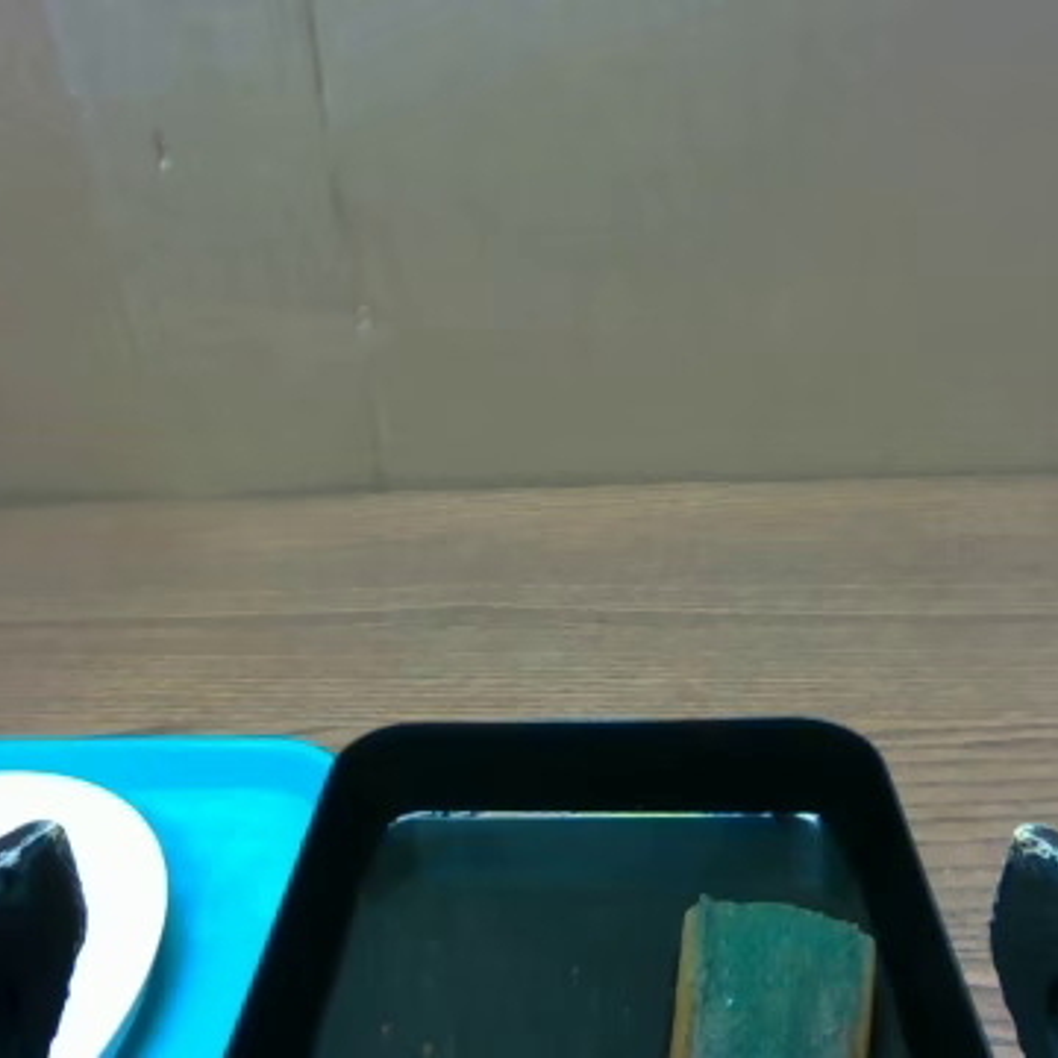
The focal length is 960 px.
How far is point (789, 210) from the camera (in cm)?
55.1
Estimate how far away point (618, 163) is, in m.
0.546
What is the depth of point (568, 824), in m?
0.352
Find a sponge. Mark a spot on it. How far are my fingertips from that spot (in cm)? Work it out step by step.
Where the fingertips would meet: pixel (530, 875), depth ≈ 9.5 cm
Sponge: pixel (774, 977), depth ≈ 25.9 cm
Ahead = object depth - fingertip depth = 25.9 - 9.5 = 16.4 cm
Right of the fingertips ≈ 6.6 cm
Down from the fingertips ≈ 8.8 cm
Total distance = sqrt(ahead^2 + right^2 + down^2) = sqrt(16.4^2 + 6.6^2 + 8.8^2) = 19.7 cm
